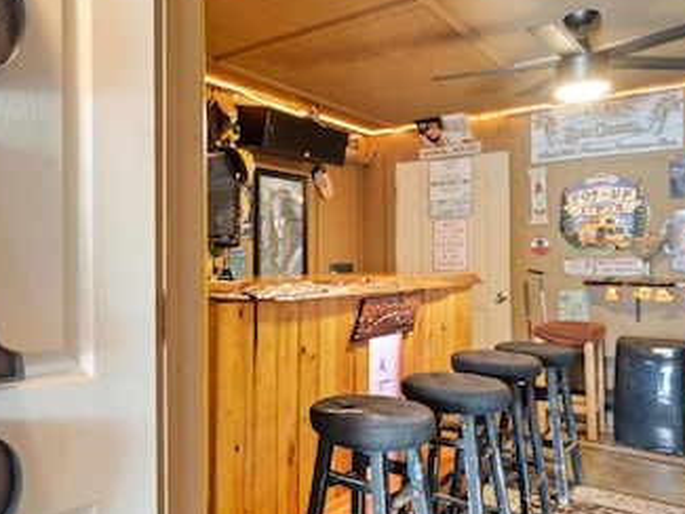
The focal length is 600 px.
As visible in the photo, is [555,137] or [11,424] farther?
[555,137]

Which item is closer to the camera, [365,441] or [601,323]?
[365,441]

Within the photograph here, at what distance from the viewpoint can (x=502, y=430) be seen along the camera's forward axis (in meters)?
3.54

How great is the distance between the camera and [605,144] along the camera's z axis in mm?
5334

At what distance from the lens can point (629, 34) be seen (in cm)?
396

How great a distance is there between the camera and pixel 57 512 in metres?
0.74

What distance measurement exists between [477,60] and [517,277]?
213 cm

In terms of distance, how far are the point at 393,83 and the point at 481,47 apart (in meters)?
0.81

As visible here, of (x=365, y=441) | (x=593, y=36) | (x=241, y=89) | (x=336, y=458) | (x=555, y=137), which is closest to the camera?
(x=365, y=441)

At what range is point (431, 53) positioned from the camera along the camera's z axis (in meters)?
3.92

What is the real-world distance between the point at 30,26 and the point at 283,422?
6.48 ft

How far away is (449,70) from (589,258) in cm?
203

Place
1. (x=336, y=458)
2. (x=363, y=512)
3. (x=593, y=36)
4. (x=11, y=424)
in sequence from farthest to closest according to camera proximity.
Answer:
(x=593, y=36) → (x=336, y=458) → (x=363, y=512) → (x=11, y=424)

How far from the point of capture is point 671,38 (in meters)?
3.08

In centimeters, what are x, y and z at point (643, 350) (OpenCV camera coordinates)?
(194, 63, 458)

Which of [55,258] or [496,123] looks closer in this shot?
[55,258]

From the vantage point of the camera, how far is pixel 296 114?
16.6 ft

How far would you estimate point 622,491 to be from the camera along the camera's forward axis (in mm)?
3780

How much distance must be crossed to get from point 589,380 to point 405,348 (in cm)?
206

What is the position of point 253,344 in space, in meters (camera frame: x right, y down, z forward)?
(-0.35, 0.33, 2.24)

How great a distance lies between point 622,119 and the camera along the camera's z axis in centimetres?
528

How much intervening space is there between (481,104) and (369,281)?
2.65 m

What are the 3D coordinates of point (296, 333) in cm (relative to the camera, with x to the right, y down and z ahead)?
(-21, 32, 247)
